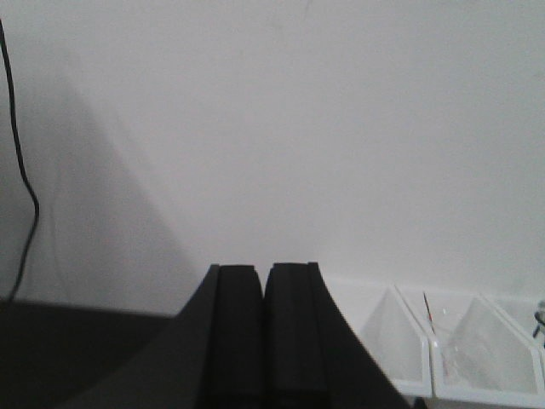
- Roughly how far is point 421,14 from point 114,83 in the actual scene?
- About 53.8 cm
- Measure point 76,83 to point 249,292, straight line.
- About 75.3 cm
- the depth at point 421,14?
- About 71.1 cm
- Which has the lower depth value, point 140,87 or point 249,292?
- Point 249,292
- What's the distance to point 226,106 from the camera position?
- About 74.8 cm
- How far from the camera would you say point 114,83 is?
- About 74.7 cm
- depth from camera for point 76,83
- About 74.8 cm
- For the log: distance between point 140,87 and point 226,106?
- About 15.5 cm
